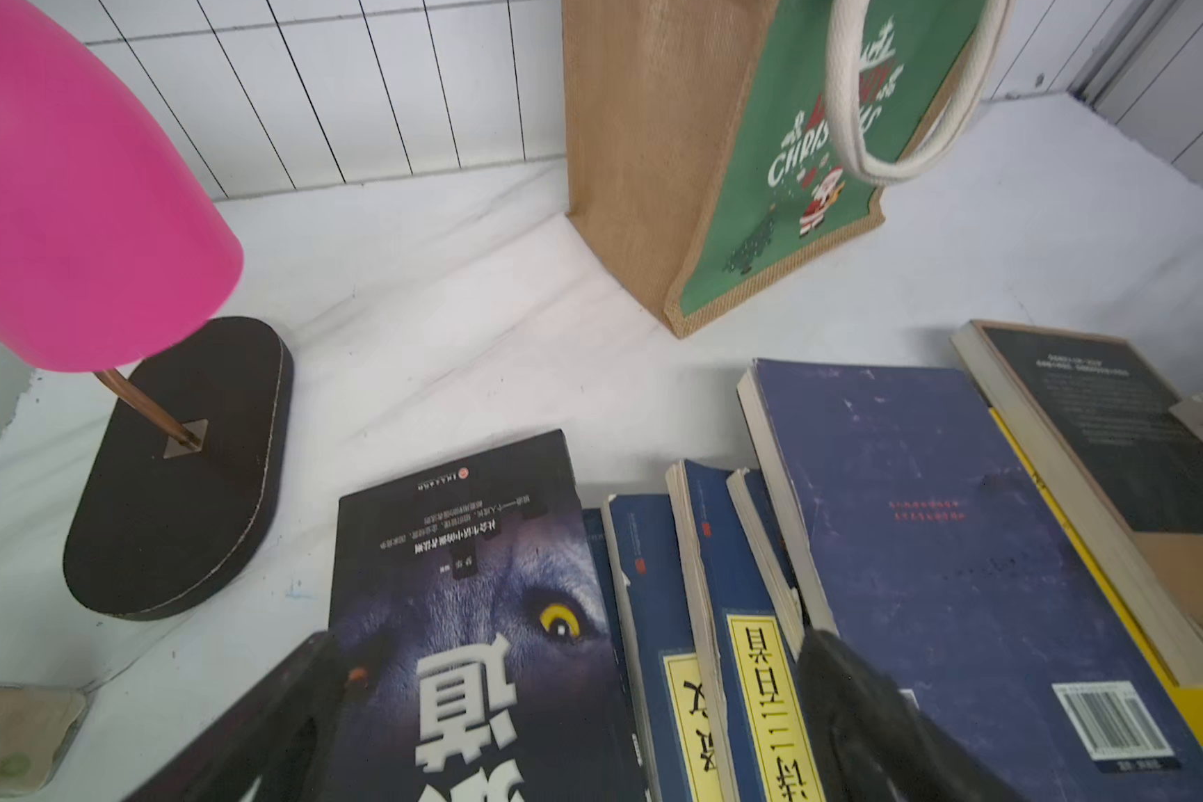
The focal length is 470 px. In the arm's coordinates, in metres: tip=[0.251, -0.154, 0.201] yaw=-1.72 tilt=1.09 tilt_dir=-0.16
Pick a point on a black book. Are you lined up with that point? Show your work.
Black book: at (467, 588)
Where the gripper would land if lowered vertically: (558, 704)
Error right in the image ≈ -0.046 m
Error up in the image ≈ 0.048 m
Image right, in the arm's axes = (cos(yaw), sin(yaw)) = (cos(-1.72), sin(-1.72)) = (-0.149, -0.989)
Image up, in the arm's axes = (-sin(yaw), cos(yaw)) = (0.989, -0.149)
Move = error right × image right + error up × image up = -0.046 × (-0.149, -0.989) + 0.048 × (0.989, -0.149) = (0.054, 0.038) m
Goal = tip + move = (0.251, -0.154) + (0.054, 0.038) = (0.305, -0.116) m
Distance to move = √(0.054² + 0.038²) = 0.066 m
Lined up (within 0.02 m)? 0.066 ≥ 0.02, so no
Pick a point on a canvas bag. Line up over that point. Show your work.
Canvas bag: at (735, 149)
Where the gripper would land if lowered vertically: (558, 704)
Error right in the image ≈ 0.101 m
Error up in the image ≈ 0.241 m
Image right, in the arm's axes = (cos(yaw), sin(yaw)) = (cos(-1.72), sin(-1.72)) = (-0.149, -0.989)
Image up, in the arm's axes = (-sin(yaw), cos(yaw)) = (0.989, -0.149)
Move = error right × image right + error up × image up = 0.101 × (-0.149, -0.989) + 0.241 × (0.989, -0.149) = (0.223, -0.136) m
Goal = tip + move = (0.251, -0.154) + (0.223, -0.136) = (0.474, -0.290) m
Distance to move = √(0.223² + (-0.136)²) = 0.261 m
Lined up before moving (within 0.02 m)? 0.261 ≥ 0.02, so no
